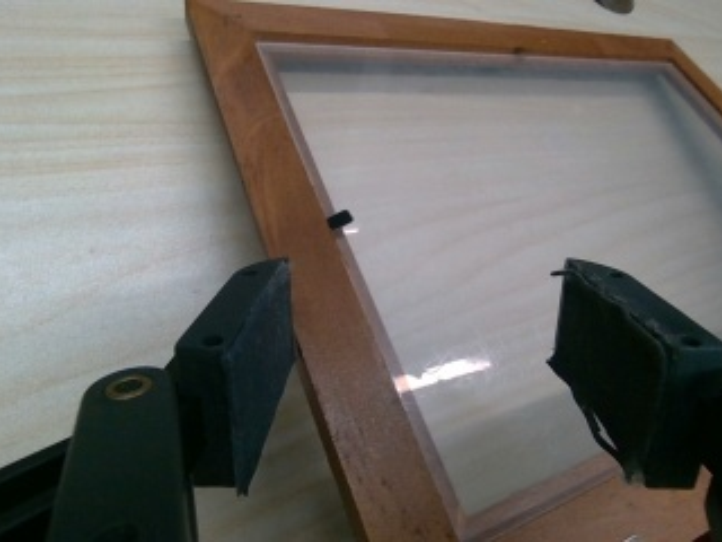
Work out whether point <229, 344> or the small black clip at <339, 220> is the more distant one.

The small black clip at <339, 220>.

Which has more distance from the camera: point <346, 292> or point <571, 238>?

Point <571, 238>.

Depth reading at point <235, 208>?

0.154 m.

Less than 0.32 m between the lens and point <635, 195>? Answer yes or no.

Yes.

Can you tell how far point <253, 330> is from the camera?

0.077 m.

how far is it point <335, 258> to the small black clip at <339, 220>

0.012 m.

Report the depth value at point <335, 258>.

0.120 m.

